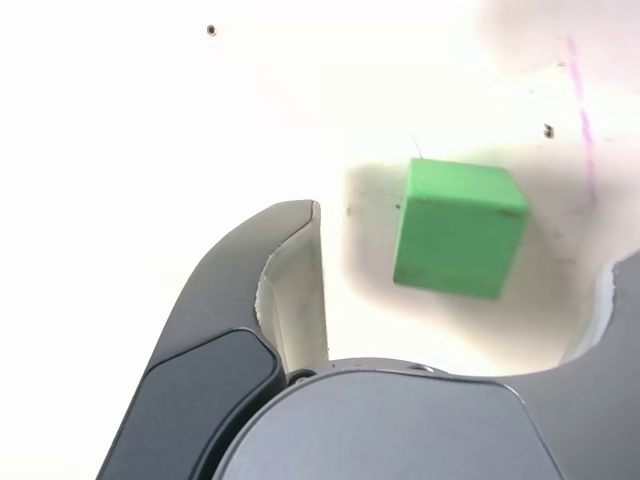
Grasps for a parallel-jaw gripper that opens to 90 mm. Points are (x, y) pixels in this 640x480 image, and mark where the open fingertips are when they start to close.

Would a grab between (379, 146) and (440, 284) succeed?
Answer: Yes

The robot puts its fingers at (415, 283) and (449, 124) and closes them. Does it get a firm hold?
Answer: Yes

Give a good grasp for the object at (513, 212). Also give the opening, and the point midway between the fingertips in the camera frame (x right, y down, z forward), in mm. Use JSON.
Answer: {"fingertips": [[375, 206], [530, 225]], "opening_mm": 64, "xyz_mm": [56, -10, 164]}

